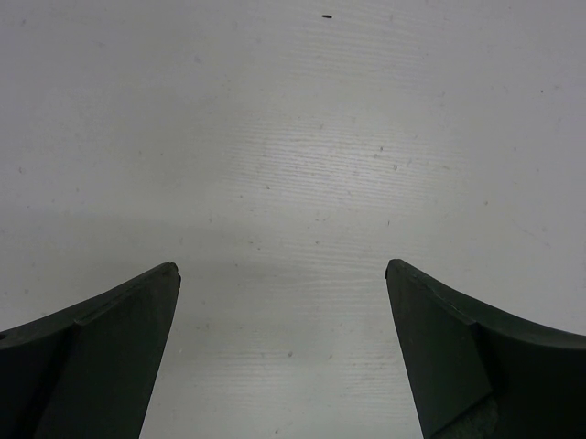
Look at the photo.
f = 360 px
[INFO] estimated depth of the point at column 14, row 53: 24.5 centimeters
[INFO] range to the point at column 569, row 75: 30.5 centimeters
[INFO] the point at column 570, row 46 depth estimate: 30.4 centimeters
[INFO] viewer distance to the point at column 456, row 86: 29.1 centimeters
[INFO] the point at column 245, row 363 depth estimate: 27.8 centimeters
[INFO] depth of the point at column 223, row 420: 27.7 centimeters
